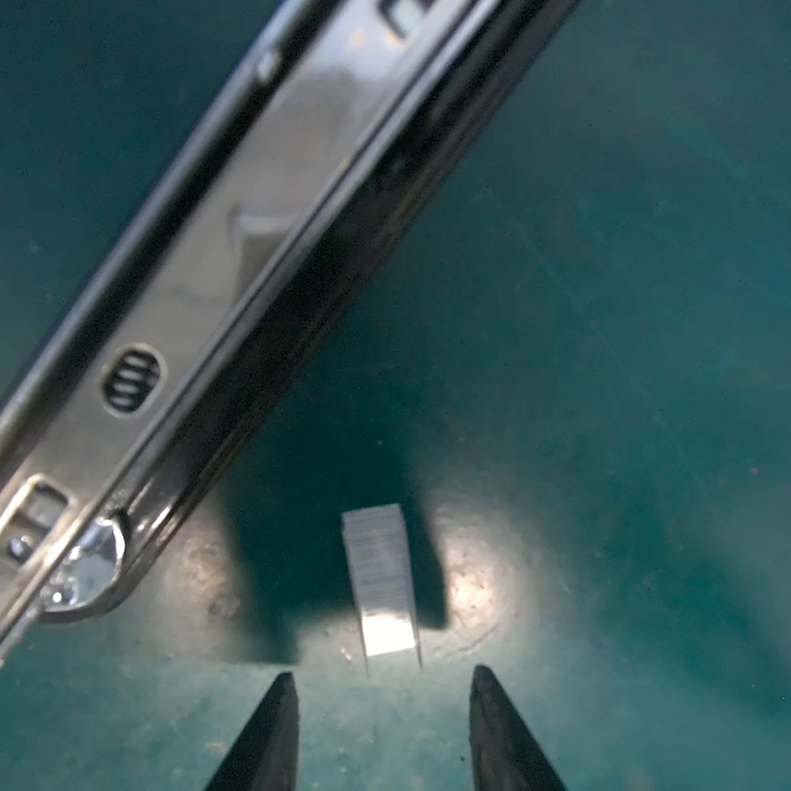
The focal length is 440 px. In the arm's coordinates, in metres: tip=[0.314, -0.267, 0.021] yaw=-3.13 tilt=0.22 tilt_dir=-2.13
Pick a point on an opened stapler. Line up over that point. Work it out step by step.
Opened stapler: at (195, 287)
Where the gripper would land: (370, 633)
Gap right in the image ≈ -0.025 m
Gap up in the image ≈ 0.075 m
Image right, in the arm's axes = (cos(yaw), sin(yaw)) = (cos(-3.13), sin(-3.13)) = (-1.000, -0.012)
Image up, in the arm's axes = (-sin(yaw), cos(yaw)) = (0.012, -1.000)
Move = gap right × image right + gap up × image up = -0.025 × (-1.000, -0.012) + 0.075 × (0.012, -1.000) = (0.026, -0.075) m
Target = tip + move = (0.314, -0.267) + (0.026, -0.075) = (0.340, -0.342) m
Length of the move = √(0.026² + (-0.075)²) = 0.079 m
Lined up before the move (within 0.02 m)? 0.079 ≥ 0.02, so no
